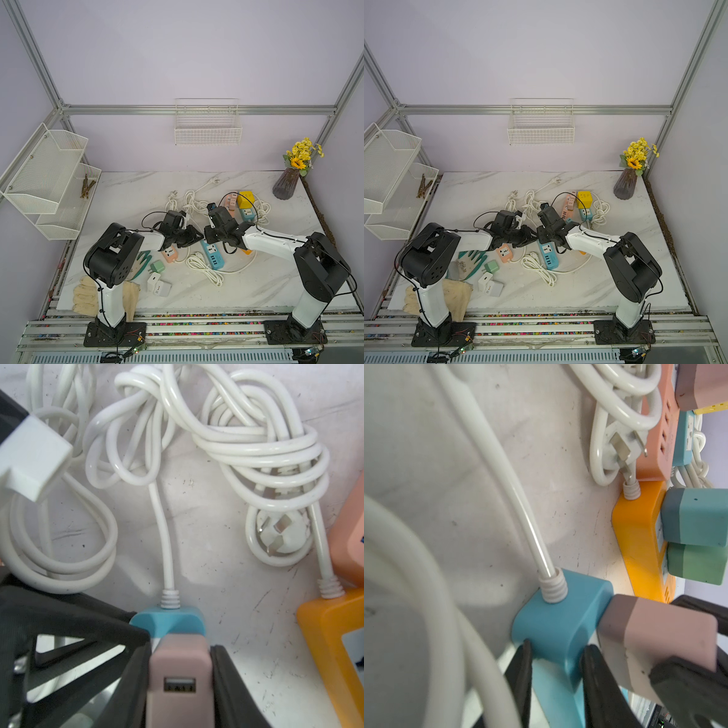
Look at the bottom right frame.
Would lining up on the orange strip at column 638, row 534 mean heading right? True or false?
True.

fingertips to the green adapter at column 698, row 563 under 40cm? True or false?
True.

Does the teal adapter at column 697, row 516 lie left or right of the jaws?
Right.

